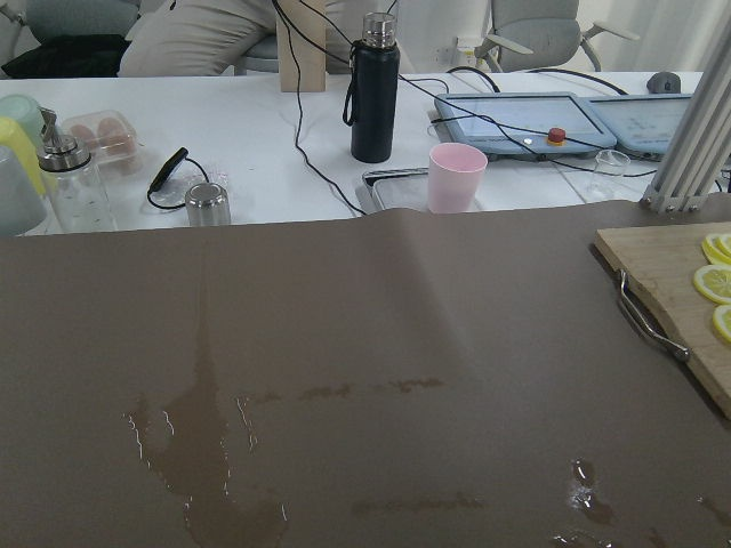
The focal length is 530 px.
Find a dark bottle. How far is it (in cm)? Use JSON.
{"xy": [374, 57], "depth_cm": 79.8}
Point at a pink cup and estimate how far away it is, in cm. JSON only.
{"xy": [458, 164], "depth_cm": 70.1}
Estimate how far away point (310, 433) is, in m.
0.404
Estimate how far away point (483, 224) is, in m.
0.616
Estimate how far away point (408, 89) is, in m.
1.152
